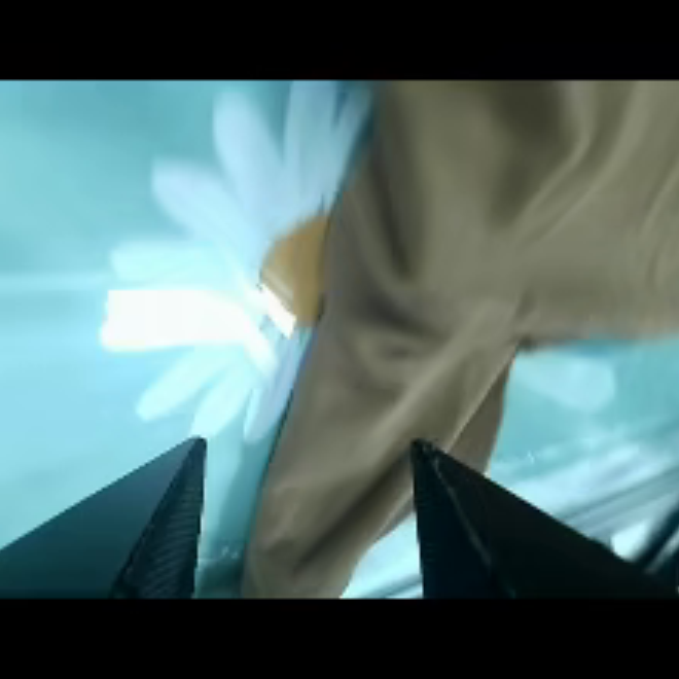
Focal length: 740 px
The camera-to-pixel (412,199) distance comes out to 22.3cm.
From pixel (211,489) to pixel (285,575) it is 7.4cm.
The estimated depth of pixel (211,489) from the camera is 24.1cm.
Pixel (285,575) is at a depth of 29.5cm.
